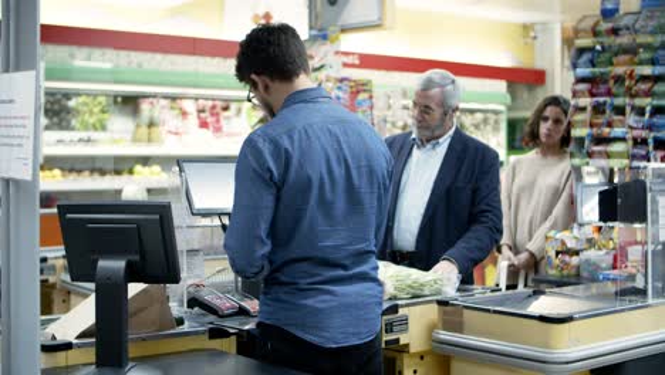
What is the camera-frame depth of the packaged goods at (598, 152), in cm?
519.1
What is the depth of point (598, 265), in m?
4.754
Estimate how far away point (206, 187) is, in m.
3.273
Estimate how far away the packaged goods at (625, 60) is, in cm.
509.8
